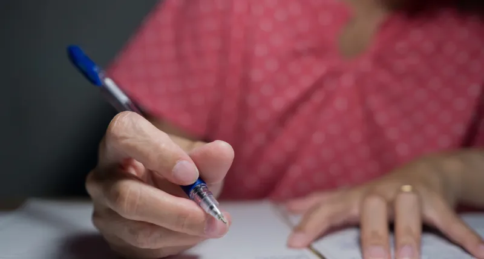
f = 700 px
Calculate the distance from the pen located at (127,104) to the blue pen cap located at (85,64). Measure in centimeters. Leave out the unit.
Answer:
3.6
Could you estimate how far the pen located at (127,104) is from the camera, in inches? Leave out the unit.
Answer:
13.8
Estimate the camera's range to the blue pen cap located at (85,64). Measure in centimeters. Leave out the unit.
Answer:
36.5
